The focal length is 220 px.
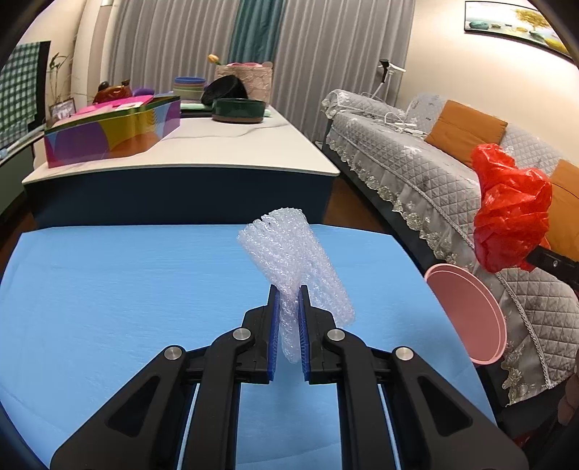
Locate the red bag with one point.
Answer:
[510,210]

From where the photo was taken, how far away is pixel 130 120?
22.3 cm

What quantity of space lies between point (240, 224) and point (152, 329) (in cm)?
19.6

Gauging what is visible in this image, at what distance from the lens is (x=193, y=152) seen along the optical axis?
0.29 meters

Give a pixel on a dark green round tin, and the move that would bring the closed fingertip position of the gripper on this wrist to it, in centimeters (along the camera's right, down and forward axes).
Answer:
(239,109), offset (-12.4, -34.6, 34.3)

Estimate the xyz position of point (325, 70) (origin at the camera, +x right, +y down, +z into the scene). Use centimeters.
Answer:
(32.7, -153.9, 163.9)

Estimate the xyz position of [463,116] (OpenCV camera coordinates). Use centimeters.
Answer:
(107.6, -74.6, 91.8)

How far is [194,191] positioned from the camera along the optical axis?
277 mm

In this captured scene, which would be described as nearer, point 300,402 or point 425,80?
point 300,402

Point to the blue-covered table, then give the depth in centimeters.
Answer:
[109, 289], 19.3 centimeters

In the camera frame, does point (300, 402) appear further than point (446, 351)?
No

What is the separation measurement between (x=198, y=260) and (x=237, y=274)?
0.06 m

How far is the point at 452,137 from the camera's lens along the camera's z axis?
3.261ft

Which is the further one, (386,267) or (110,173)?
(386,267)

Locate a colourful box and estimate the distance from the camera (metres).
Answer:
(112, 130), 0.219 metres

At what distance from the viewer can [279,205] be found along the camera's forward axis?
1.044 ft

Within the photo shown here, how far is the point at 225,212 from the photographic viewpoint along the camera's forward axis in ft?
1.01

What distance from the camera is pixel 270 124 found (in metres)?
0.54

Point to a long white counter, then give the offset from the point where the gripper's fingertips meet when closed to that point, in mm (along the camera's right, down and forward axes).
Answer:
[217,152], offset (-105, -157, 167)

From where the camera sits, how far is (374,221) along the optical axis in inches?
41.58

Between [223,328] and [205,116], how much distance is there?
56.6 cm

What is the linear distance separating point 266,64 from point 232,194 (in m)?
0.74
